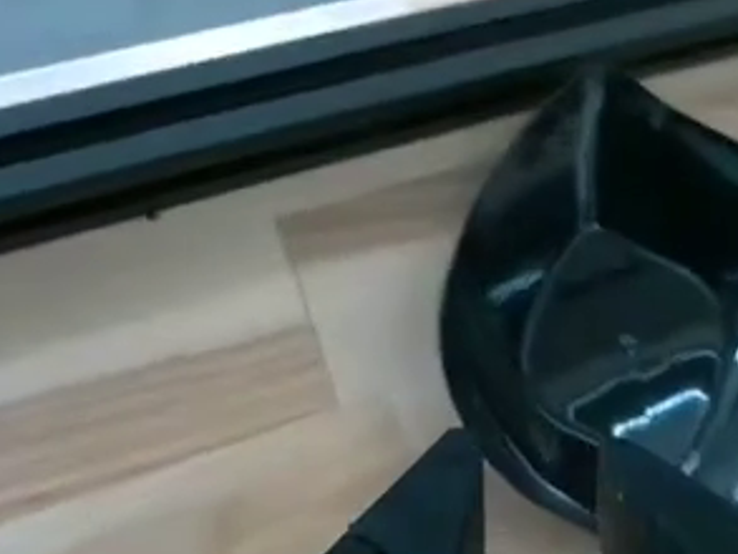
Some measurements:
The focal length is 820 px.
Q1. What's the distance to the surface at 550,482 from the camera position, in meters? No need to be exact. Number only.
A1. 0.13

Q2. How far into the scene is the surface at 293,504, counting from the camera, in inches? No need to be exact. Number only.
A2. 6

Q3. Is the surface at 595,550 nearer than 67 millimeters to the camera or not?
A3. No.

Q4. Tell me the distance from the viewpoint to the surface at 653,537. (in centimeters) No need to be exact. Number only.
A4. 8

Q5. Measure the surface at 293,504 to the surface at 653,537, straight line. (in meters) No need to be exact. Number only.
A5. 0.09

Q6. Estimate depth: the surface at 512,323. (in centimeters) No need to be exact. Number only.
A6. 14

